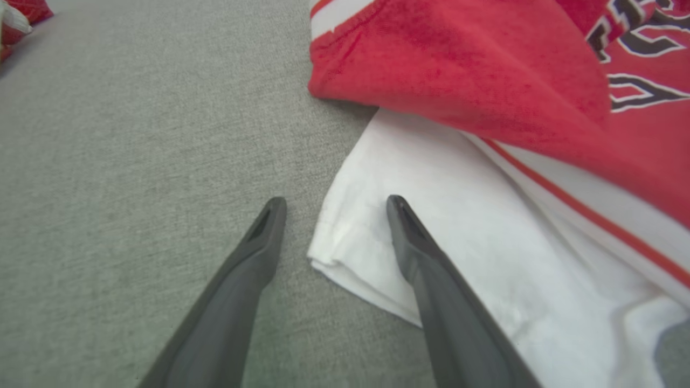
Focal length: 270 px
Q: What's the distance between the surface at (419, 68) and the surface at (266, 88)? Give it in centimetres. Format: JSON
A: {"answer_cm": 8.2}
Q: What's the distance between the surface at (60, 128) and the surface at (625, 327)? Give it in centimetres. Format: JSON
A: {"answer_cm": 26.8}
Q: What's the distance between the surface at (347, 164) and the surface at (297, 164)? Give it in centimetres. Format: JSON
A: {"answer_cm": 2.2}
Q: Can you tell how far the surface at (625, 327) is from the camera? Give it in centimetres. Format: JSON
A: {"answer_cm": 7.8}
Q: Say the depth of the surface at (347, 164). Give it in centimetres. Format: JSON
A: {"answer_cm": 11.1}
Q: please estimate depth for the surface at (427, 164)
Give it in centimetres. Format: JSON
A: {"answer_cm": 10.9}
